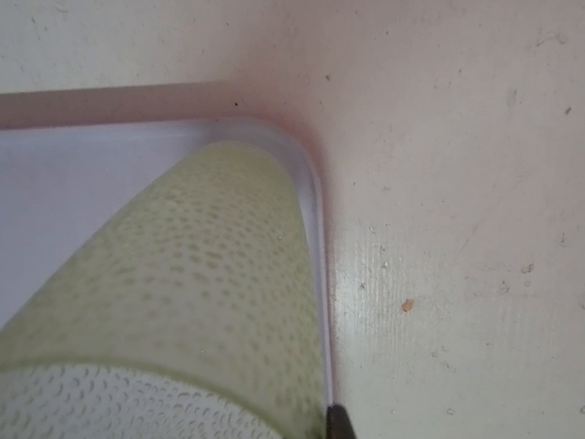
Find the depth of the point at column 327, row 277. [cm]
21.0 cm
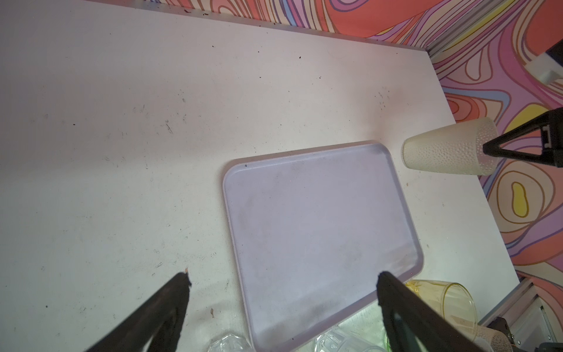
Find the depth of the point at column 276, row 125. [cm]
37.6 cm
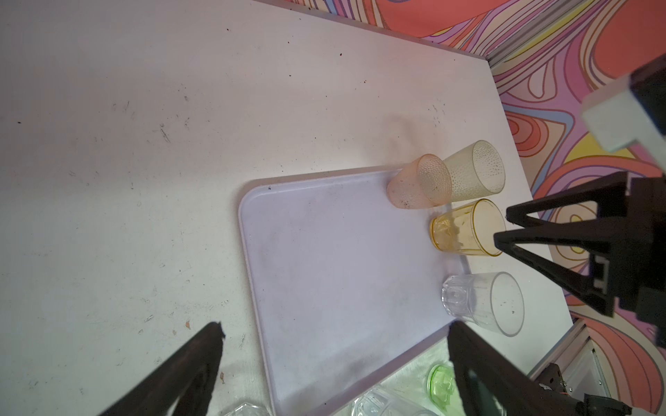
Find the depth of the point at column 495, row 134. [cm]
60.6 cm
